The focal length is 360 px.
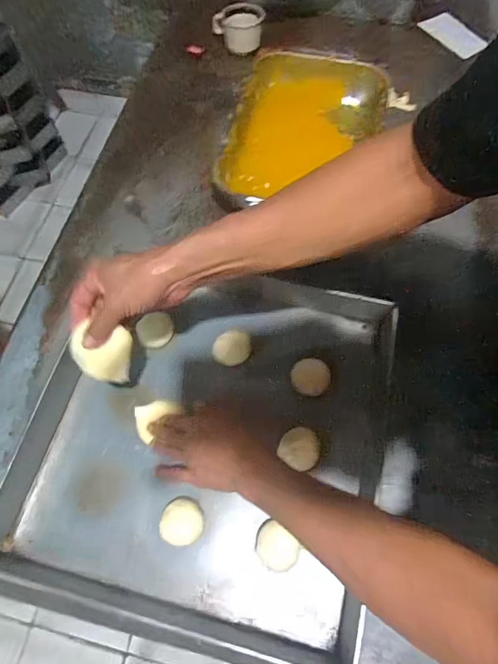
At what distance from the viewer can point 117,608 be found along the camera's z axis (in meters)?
0.41

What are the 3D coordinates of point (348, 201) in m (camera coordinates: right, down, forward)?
(0.090, -0.117, 0.336)

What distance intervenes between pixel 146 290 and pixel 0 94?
157.4cm

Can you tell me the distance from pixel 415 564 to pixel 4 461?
20.55 inches

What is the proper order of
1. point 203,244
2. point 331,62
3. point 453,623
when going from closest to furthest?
point 453,623 < point 203,244 < point 331,62

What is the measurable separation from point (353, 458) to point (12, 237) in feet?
5.49

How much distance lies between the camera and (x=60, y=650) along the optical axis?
3.147 feet

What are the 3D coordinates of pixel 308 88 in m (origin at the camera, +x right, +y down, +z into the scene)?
(0.124, -0.502, 0.786)

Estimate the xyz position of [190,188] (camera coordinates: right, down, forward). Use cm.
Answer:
(-11.3, -27.6, 72.3)

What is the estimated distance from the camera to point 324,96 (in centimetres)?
79.0

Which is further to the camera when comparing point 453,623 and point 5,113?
point 5,113

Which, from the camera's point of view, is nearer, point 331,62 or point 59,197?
point 331,62

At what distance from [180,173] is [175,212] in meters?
0.10

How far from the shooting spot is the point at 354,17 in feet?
3.06

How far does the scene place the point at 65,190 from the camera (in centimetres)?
173.4

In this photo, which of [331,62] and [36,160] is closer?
[331,62]

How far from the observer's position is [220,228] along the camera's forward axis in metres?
0.35

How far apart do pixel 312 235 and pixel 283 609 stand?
44.6cm

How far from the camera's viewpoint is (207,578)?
44.2cm

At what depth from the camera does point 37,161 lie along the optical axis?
1693 millimetres

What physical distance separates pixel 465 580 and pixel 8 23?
240.5cm

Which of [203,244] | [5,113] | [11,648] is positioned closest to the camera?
[203,244]

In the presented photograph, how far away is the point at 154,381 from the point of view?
55.2 cm
